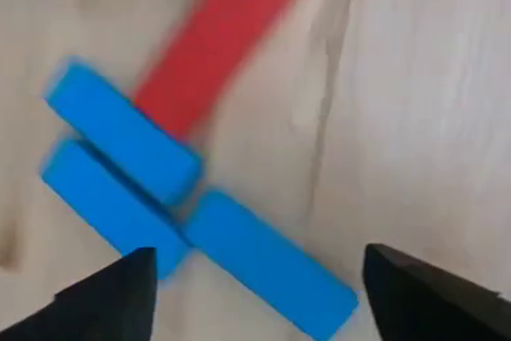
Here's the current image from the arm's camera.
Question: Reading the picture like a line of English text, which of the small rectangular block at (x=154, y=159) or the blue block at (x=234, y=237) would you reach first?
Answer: The small rectangular block.

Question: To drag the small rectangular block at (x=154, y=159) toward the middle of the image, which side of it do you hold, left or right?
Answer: Right.

